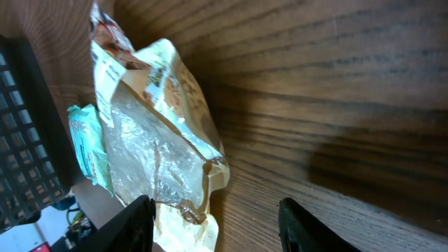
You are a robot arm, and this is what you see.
If you cut the photo vertically between the teal wipes pack and the packet at [169, 164], would the packet at [169, 164] be on the left-hand piece?
Answer: no
Which way would a fan aimed from the packet at [169, 164] at the teal wipes pack push the air, right or left as seen by the camera?
Answer: left
If the arm drove the camera straight at either of the packet at [169, 164] or the teal wipes pack at the same speed, which would leave less time to stop before impact?
Answer: the packet
In a depth map coloured red for near and blue for far, would the packet at [169, 164] be redder than the teal wipes pack?
Answer: yes
